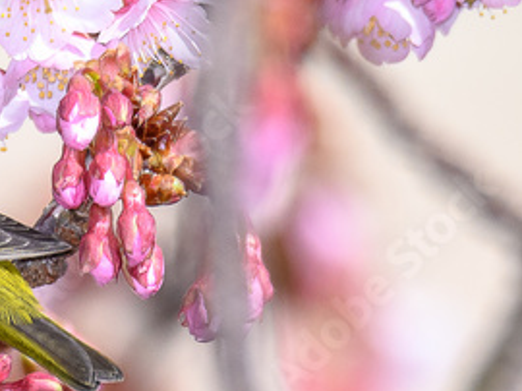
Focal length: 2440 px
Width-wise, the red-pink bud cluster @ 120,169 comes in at 2.3 cm.
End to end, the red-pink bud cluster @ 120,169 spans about 4.0 cm.
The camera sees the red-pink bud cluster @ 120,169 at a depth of 39.5 cm.
